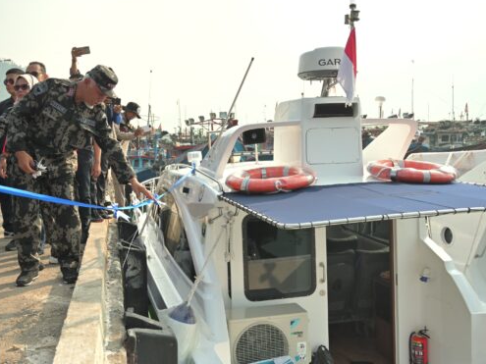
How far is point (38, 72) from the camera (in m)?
5.086
